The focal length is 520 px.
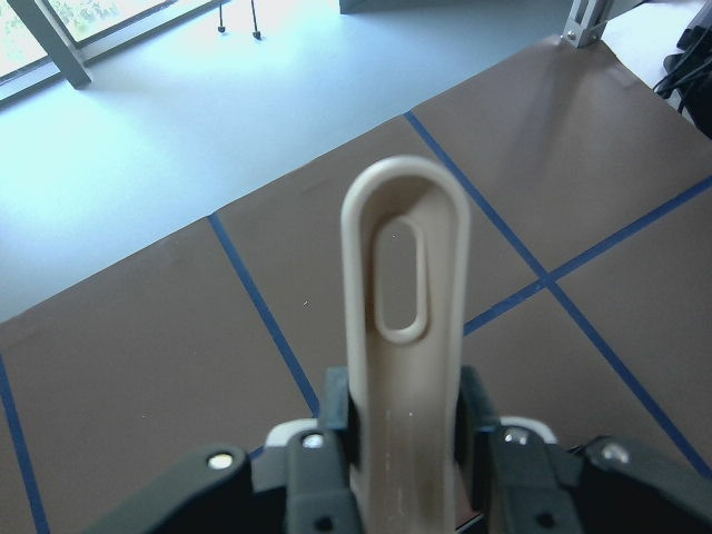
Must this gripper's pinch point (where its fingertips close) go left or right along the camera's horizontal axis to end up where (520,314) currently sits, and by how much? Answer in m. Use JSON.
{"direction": "right", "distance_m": 0.127}

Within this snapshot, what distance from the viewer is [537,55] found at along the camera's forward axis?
0.588 meters

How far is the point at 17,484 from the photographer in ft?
1.435

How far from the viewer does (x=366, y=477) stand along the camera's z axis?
0.149m

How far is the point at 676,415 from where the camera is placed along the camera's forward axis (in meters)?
0.416

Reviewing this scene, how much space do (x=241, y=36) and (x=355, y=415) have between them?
5.937ft

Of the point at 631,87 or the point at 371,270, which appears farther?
the point at 631,87

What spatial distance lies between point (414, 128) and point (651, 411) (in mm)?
350

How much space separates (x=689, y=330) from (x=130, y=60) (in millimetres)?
1802

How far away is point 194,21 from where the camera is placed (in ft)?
5.792

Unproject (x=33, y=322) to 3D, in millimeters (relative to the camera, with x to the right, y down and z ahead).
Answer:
(-320, 55, 502)

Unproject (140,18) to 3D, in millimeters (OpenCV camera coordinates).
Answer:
(-770, -850, 1780)

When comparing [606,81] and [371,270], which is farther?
[606,81]

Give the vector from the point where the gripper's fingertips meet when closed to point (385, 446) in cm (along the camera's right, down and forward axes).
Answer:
(-0.5, 1.8, 0.2)

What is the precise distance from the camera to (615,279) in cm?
46.9

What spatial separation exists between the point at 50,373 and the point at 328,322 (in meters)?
0.261

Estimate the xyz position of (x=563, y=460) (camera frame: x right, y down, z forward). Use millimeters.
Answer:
(39, 38, 102)

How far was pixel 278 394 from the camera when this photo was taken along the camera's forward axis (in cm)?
45.1

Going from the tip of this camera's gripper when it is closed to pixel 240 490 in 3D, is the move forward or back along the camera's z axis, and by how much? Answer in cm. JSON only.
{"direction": "back", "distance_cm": 5.9}

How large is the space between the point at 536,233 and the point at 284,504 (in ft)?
1.463

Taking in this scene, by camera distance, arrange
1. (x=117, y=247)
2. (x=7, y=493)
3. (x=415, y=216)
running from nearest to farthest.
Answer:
(x=415, y=216), (x=7, y=493), (x=117, y=247)

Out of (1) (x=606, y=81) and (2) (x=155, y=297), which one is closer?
(2) (x=155, y=297)

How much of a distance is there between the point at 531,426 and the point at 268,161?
1.449m

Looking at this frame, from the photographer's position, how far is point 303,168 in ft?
1.813

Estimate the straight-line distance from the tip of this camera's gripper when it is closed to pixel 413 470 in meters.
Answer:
0.024

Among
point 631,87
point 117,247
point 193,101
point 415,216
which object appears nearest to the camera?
point 415,216

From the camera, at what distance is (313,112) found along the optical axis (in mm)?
1554
